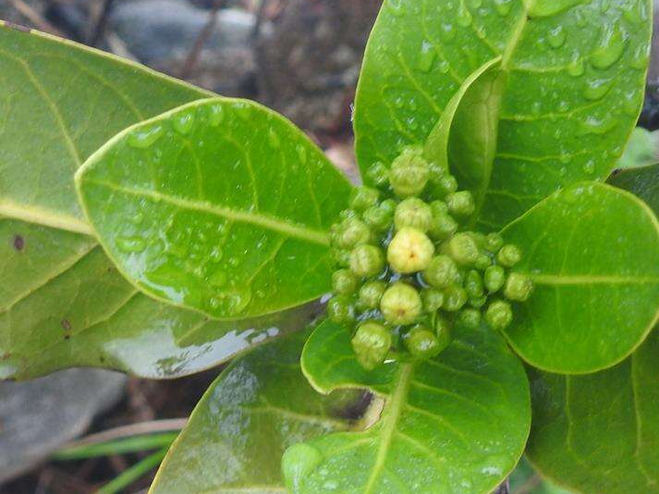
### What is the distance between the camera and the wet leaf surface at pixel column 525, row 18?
13.5 cm.

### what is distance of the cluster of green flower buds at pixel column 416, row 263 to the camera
13.1 cm.

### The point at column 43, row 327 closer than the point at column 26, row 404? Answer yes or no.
Yes.

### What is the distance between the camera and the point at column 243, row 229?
13.6 cm.

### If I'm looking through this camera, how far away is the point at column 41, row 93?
15.0 cm.

